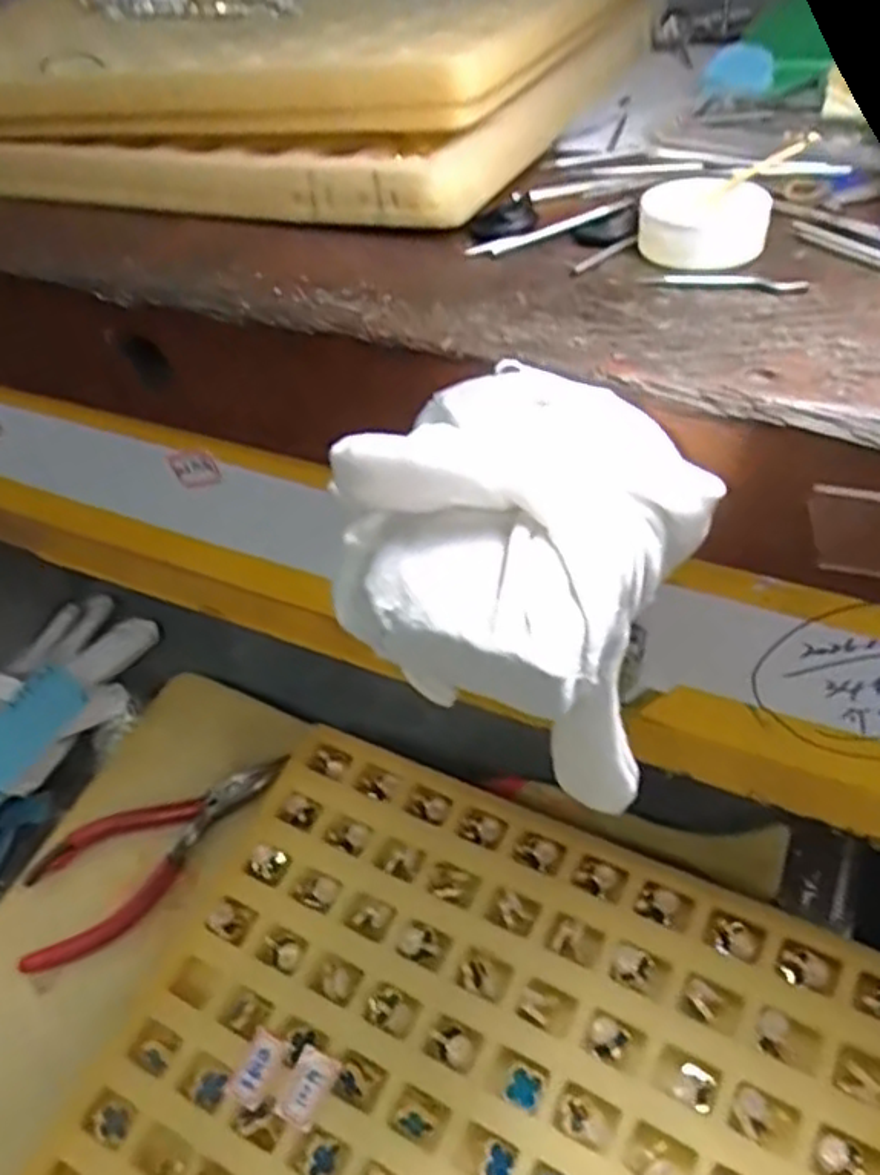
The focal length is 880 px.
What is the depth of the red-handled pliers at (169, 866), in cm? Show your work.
Opposite edges: (29, 975), (287, 755)
Real size parallel to the image plane ≈ 15.0 cm
Apparent size = √((287 - 29)² + (975 - 755)²) = 339 px
Depth = focal length × real size / apparent size = 880 × 15.0 / 339 = 38.9 cm
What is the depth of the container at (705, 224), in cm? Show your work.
Opposite edges: (637, 224), (769, 224)
Real size parallel to the image plane ≈ 3.4 cm
Apparent size = 769 - 637 = 132 px
Depth = focal length × real size / apparent size = 880 × 3.4 / 132 = 22.7 cm
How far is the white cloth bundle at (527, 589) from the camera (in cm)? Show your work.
Opposite edges: (542, 369), (444, 707)
Real size parallel to the image plane ≈ 7.9 cm
Apparent size = √((542 - 444)² + (707 - 369)²) = 352 px
Depth = focal length × real size / apparent size = 880 × 7.9 / 352 = 19.8 cm
